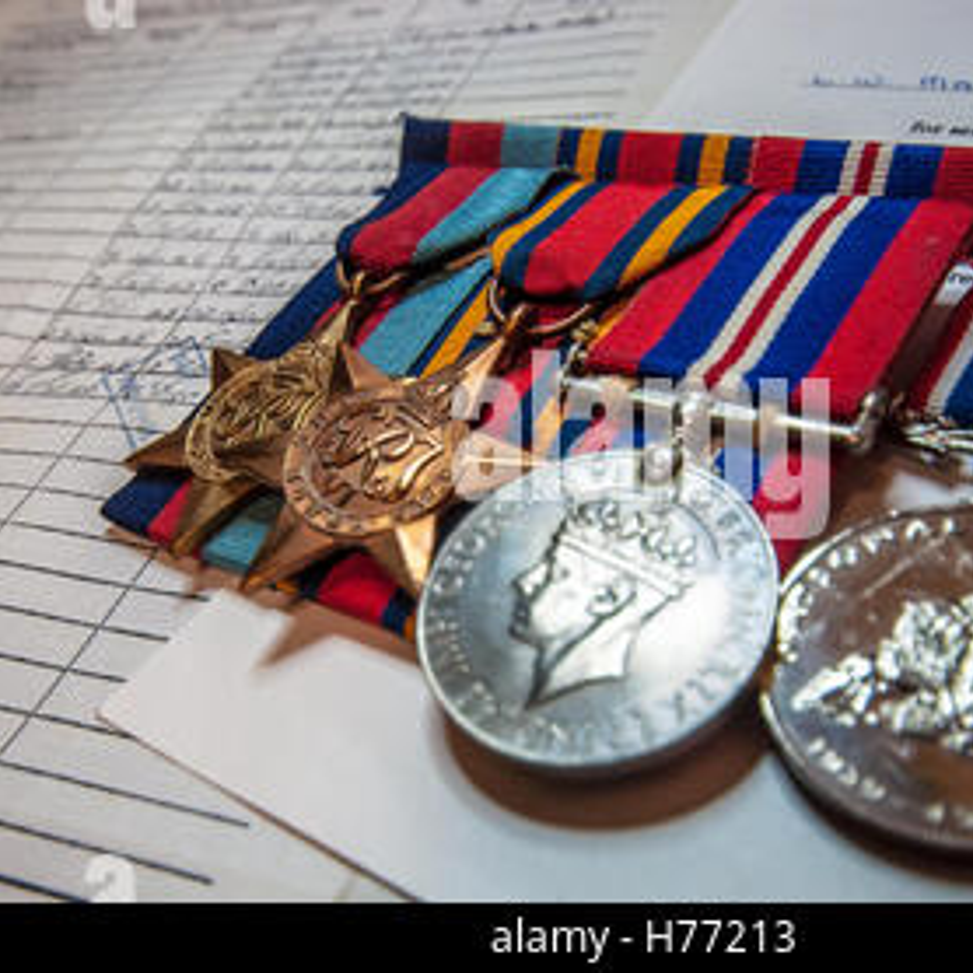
Seen from the camera, the bronze star medal near [250, 421] lies at a depth of 14 cm.
